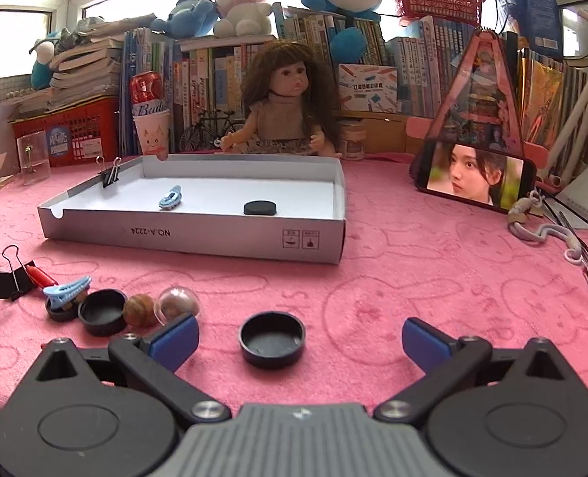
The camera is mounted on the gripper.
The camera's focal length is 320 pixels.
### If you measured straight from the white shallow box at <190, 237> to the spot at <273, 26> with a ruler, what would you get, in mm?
About 609 millimetres.

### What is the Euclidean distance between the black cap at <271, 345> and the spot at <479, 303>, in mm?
About 143 millimetres.

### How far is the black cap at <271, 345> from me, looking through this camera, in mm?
About 159 millimetres.

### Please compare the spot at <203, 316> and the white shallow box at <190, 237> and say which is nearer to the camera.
The spot at <203, 316>.

